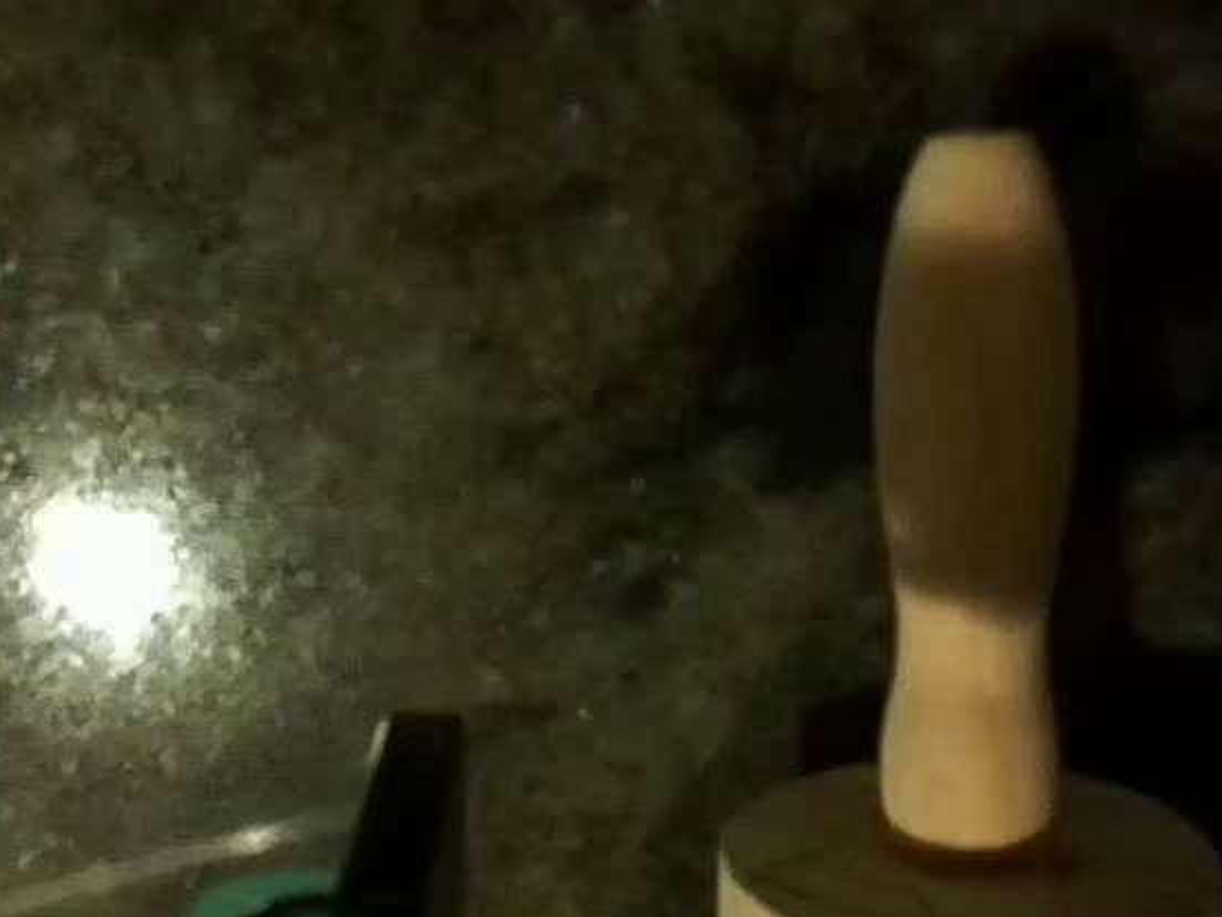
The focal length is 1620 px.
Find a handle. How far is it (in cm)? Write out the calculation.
Pixel: (975, 339)
Edge pixels: (976, 134), (976, 851)
Apparent span = 851 - 134 = 717 px
Real span ≈ 8.7 cm
Depth = focal length · real span / apparent span = 1620 · 8.7 / 717 = 19.7 cm
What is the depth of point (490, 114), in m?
0.22
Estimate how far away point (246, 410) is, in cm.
23.0
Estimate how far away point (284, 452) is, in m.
0.23
